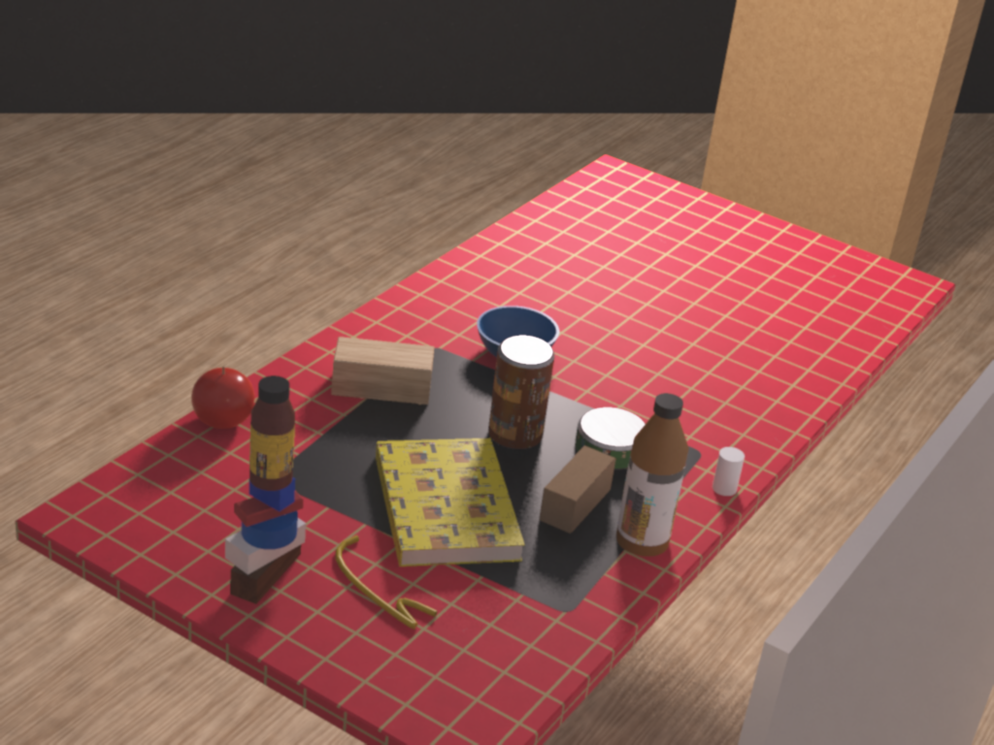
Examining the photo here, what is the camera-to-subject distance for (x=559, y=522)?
179.9 cm

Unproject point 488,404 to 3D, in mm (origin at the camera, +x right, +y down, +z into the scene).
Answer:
(-10, 40, 1995)

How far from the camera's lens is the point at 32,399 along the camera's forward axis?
3.349 m

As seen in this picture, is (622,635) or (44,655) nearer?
(622,635)

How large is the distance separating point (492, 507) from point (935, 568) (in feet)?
1.546

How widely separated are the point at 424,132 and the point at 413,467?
114.10 inches

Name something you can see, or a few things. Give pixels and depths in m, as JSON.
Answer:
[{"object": "bottle", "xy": [272, 436], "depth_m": 1.571}, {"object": "can", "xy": [520, 392], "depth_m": 1.872}]

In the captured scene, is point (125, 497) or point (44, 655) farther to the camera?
point (44, 655)

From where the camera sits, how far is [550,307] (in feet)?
7.239

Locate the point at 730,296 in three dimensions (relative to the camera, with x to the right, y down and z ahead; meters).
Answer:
(0.327, -0.107, 2.284)

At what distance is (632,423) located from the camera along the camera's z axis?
1.931m

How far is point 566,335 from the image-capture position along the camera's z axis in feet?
7.058

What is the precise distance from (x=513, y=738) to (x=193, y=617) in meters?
0.345

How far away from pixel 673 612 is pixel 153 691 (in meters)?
0.943

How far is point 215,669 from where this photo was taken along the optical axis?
2752 millimetres

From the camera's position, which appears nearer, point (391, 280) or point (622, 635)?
point (622, 635)

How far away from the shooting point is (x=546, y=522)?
5.934 feet

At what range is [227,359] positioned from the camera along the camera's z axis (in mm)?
3547
